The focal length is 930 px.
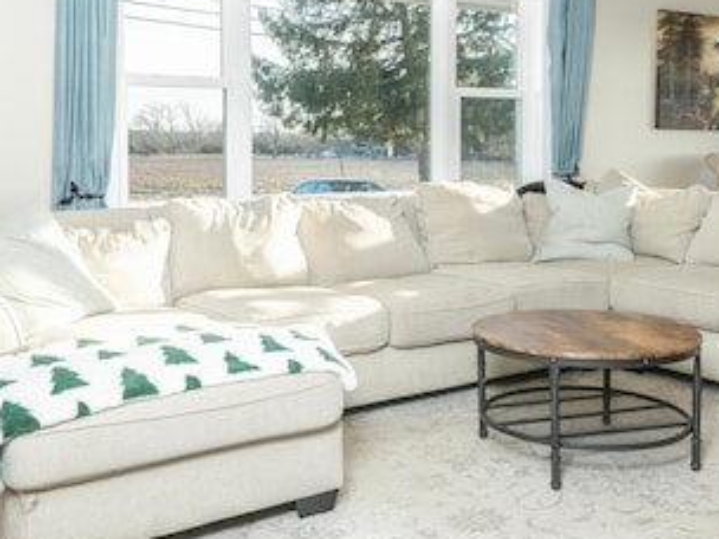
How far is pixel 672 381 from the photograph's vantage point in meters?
4.14

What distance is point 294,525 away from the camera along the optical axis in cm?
273

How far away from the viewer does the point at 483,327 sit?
334 centimetres

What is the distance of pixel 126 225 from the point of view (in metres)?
3.99

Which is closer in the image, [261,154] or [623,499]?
[623,499]

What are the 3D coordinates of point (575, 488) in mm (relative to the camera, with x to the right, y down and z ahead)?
(689, 692, 2961)

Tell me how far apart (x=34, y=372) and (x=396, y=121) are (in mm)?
3326

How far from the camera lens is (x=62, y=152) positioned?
4153 millimetres

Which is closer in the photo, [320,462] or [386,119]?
[320,462]

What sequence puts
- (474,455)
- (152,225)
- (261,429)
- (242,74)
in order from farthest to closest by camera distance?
1. (242,74)
2. (152,225)
3. (474,455)
4. (261,429)

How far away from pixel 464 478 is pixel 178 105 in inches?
98.9

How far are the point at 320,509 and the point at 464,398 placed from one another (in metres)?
1.33

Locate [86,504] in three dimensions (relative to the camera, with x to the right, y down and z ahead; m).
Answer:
(-0.68, 0.58, 2.40)

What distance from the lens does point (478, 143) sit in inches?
226

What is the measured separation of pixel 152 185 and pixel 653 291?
8.08 feet

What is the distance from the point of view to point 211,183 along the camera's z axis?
15.7 feet

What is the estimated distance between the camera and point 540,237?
4.91 metres

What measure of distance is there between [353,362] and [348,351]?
2.7 inches

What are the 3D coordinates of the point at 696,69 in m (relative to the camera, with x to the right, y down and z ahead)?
(2.46, -1.46, 6.56)

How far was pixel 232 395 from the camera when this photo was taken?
8.38 feet

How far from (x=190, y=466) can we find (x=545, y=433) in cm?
142

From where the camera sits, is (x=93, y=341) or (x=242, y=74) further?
(x=242, y=74)

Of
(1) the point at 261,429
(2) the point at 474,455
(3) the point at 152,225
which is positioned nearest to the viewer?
(1) the point at 261,429
